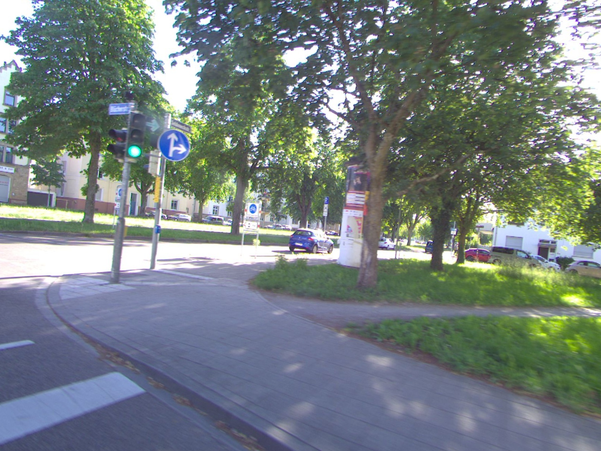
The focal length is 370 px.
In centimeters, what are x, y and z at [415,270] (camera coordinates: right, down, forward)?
(477, 179, 1503)

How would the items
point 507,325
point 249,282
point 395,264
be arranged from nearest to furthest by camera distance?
point 507,325
point 249,282
point 395,264

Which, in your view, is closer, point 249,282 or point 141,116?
point 141,116

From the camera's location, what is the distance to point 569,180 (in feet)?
35.6

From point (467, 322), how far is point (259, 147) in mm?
23832

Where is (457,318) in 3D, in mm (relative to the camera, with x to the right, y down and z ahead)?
(2551, 1453, 5886)

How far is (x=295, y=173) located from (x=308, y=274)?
934 inches

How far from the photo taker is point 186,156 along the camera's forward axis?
24.9 ft

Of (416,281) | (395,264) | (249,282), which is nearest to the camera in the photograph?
(249,282)

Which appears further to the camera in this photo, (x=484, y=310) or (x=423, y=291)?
(x=423, y=291)

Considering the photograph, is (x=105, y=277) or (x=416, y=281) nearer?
(x=105, y=277)

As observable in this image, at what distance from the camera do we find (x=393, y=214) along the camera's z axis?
54559 mm

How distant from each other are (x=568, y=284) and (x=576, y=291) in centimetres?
366

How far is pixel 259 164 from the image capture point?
30.0 metres

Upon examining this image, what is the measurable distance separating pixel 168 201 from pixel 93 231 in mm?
53870

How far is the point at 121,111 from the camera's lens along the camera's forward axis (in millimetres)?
7173

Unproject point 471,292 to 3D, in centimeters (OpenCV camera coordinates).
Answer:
(442, 168, 935)

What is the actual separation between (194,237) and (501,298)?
59.3 feet

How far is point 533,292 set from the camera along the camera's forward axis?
445 inches

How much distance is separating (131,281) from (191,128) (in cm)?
433

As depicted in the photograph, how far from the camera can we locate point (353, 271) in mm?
11638

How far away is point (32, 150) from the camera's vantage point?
20553 millimetres

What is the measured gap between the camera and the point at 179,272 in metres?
9.24
